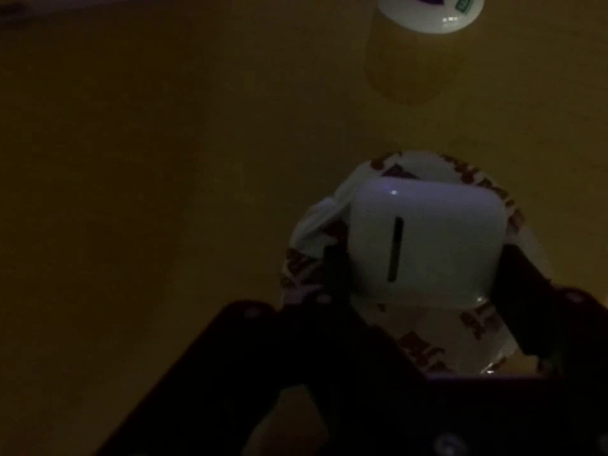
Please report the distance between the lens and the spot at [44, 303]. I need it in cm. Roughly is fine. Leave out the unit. 26
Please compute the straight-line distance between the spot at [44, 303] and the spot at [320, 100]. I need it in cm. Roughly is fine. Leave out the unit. 18
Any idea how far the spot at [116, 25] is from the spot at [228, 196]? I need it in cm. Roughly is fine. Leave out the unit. 10
